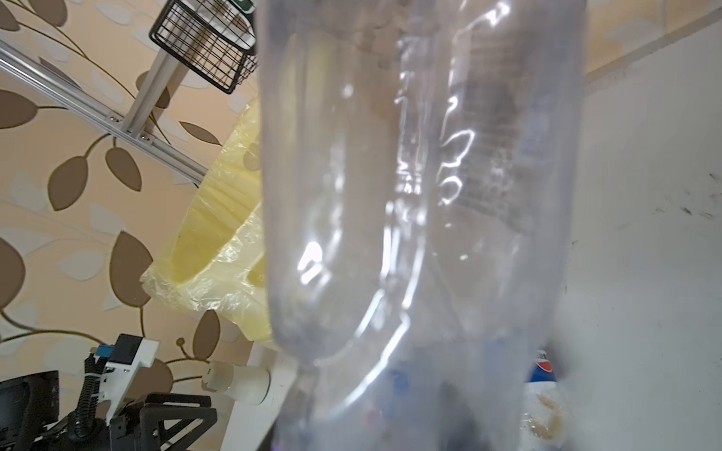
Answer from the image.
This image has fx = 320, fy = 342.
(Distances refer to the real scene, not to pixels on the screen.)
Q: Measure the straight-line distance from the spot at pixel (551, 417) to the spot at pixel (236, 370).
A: ~0.54 m
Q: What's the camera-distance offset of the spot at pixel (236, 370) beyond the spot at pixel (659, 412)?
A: ~0.37 m
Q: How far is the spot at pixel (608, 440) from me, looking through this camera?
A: ~0.26 m
